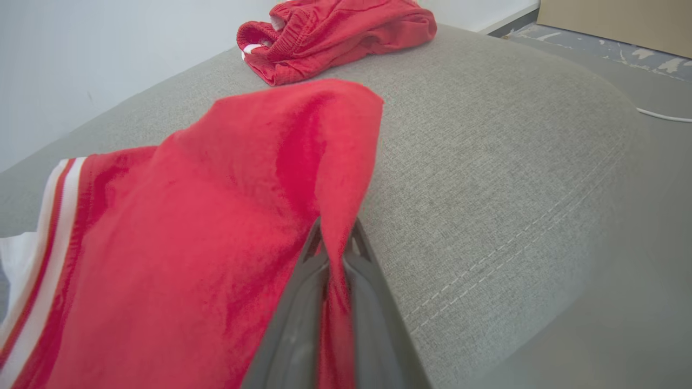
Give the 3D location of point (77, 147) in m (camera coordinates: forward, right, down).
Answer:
(0.268, -0.286, -0.070)

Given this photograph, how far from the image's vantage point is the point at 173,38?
508mm

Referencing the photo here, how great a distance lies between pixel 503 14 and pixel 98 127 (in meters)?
1.01

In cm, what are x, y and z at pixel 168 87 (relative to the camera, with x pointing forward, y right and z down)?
(32.3, -22.3, -15.7)

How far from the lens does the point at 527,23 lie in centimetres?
81.9

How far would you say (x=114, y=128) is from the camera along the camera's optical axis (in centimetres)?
27.8

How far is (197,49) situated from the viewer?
1.755ft

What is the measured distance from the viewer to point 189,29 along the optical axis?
20.15 inches

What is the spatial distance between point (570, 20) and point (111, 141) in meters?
1.06

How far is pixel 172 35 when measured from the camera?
0.51m

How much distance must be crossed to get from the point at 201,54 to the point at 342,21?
452mm

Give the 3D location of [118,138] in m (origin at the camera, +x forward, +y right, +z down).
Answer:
(0.256, -0.227, -0.075)

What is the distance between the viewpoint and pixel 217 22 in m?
0.53

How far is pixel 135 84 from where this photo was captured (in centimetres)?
51.8

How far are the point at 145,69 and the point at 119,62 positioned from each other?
0.04 metres

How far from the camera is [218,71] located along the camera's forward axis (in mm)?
323
